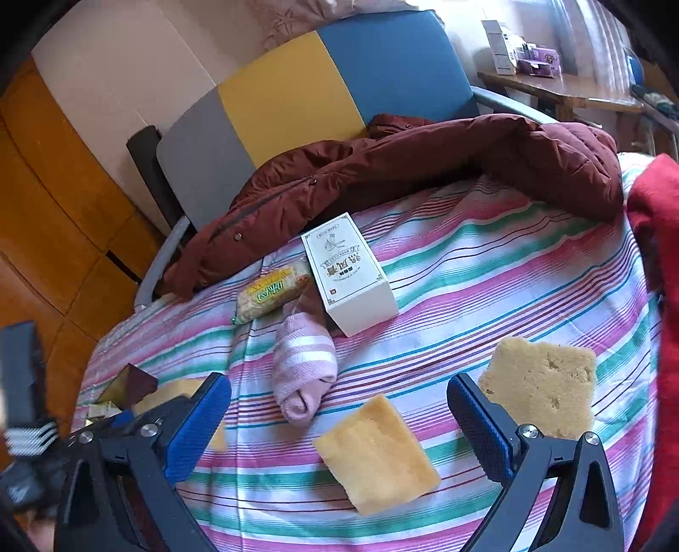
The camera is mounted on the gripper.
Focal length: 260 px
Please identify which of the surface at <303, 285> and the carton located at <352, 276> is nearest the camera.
The carton located at <352, 276>.

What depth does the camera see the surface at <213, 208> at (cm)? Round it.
87 cm.

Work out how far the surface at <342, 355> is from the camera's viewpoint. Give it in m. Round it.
0.22 m.

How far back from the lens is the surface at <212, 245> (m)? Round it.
0.32 m.

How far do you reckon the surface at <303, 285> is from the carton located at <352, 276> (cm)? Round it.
8 cm.

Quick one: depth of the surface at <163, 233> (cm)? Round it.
128 cm.

